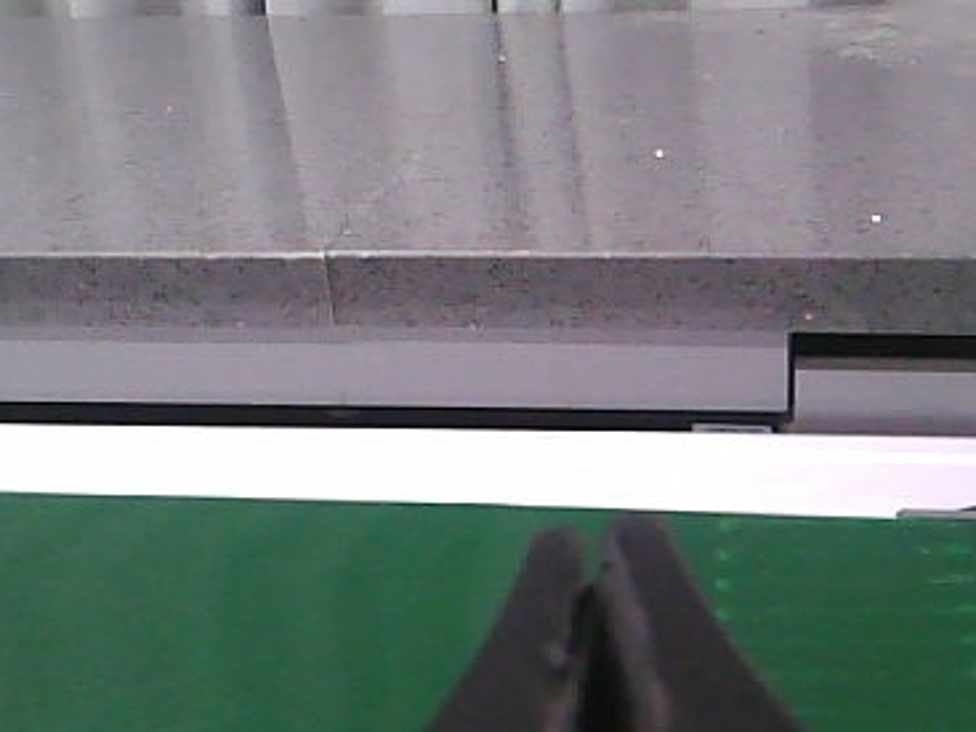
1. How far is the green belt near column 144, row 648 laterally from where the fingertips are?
13.6 cm to the left
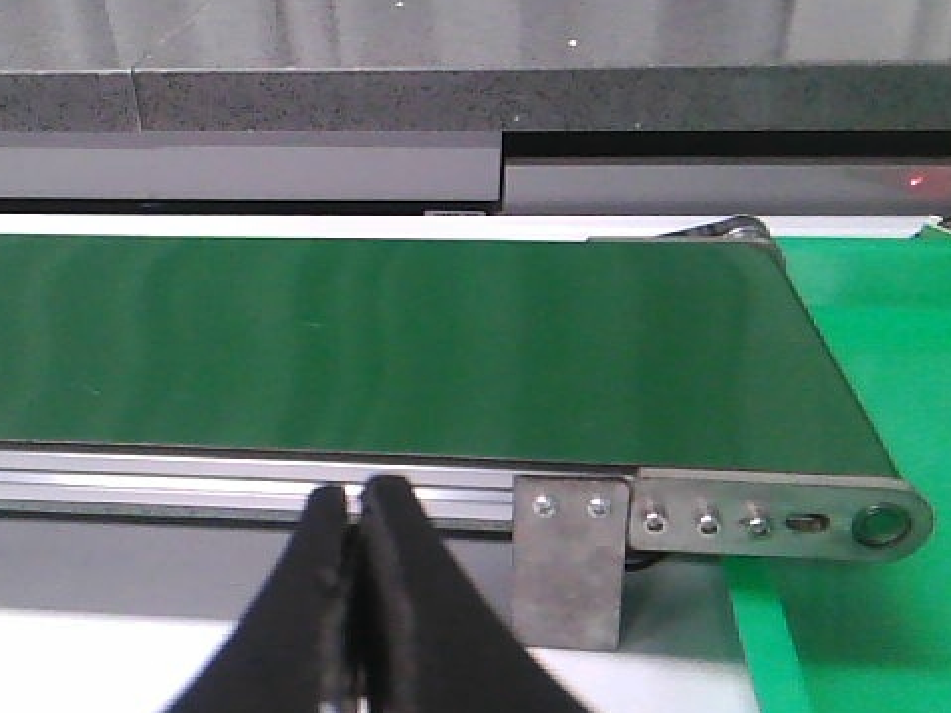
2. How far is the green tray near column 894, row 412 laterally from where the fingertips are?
22.6 cm to the right
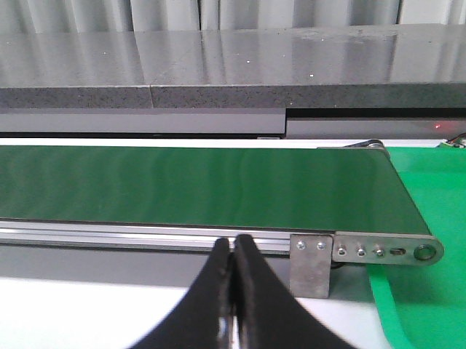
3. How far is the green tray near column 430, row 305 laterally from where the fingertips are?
16.3 cm to the right
